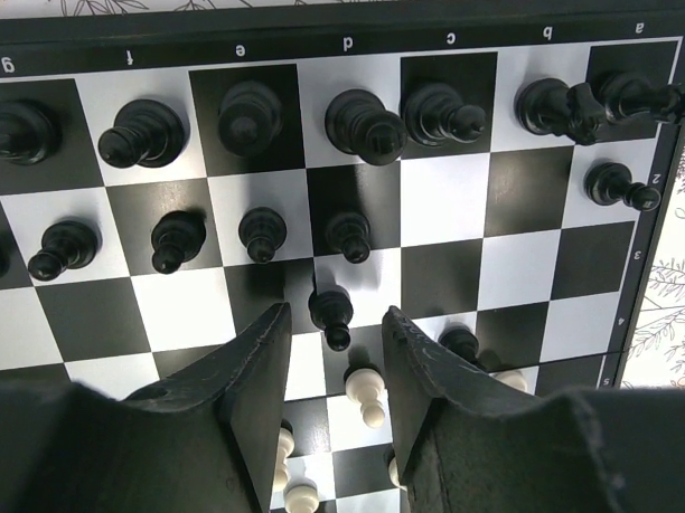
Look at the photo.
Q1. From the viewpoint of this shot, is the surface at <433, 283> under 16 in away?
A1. Yes.

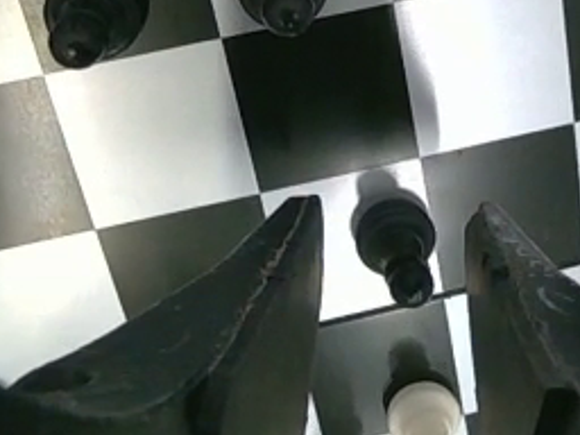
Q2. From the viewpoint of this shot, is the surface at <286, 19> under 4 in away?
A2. No.

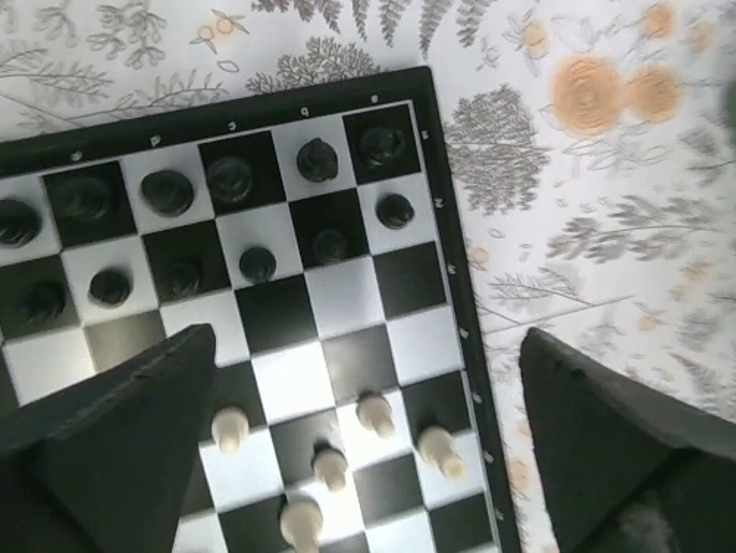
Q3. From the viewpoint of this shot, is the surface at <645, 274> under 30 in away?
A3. Yes.

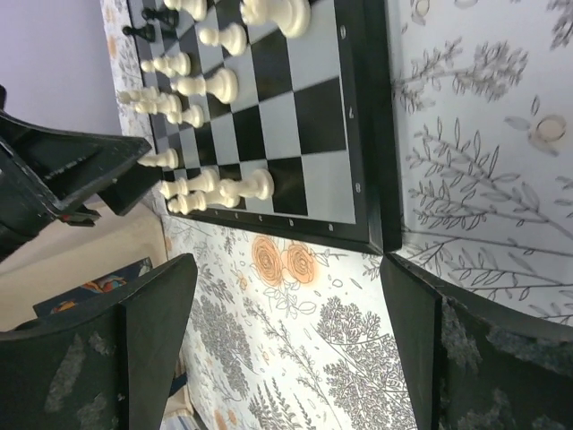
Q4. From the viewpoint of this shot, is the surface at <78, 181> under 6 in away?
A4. No.

